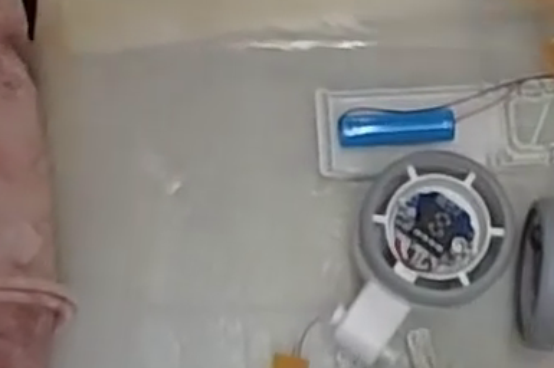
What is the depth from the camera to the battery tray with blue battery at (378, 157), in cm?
41.5
